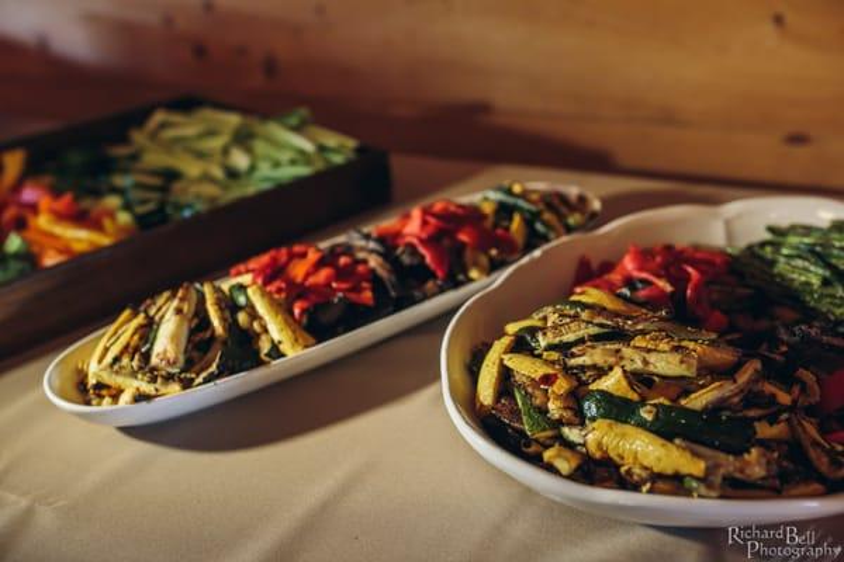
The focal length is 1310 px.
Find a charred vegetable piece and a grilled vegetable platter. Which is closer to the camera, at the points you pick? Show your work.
Charred vegetable piece: pixel (671, 420), depth ≈ 76.3 cm
Grilled vegetable platter: pixel (307, 301), depth ≈ 95.4 cm
Compare the depths: 76.3 < 95.4
Closer to the camera: charred vegetable piece
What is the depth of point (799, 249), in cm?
96.8
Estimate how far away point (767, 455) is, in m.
0.748
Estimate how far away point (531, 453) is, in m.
0.798
